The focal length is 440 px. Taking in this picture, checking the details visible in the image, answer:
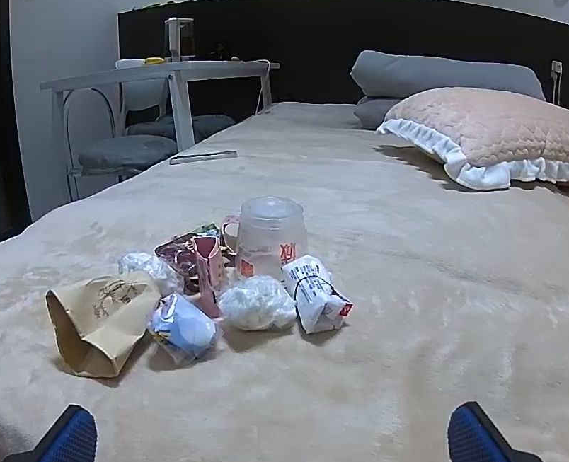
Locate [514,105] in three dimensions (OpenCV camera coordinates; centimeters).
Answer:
(47.9, -27.7, 80.0)

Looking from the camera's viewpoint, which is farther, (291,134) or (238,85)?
(238,85)

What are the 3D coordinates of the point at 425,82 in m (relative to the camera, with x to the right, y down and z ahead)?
(0.470, -0.508, 1.351)

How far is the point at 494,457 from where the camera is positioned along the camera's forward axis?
0.080m

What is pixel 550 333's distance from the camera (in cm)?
33.6

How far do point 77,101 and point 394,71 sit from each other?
1.225m

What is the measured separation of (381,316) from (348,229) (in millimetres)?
181

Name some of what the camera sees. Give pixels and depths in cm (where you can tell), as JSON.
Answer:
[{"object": "brown paper bag", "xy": [98, 322], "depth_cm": 30.2}, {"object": "clear plastic cup", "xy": [272, 237]}]

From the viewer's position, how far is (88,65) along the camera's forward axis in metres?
2.008

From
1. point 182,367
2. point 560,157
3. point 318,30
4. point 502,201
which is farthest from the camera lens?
point 318,30

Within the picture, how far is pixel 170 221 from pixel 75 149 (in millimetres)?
1302

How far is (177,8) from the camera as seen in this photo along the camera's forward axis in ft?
6.843

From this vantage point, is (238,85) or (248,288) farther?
(238,85)

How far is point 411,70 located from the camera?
4.485 ft

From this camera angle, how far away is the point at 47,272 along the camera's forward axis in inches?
17.22

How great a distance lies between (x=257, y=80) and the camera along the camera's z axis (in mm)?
2093

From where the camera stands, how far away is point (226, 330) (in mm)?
352

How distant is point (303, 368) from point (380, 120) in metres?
1.253
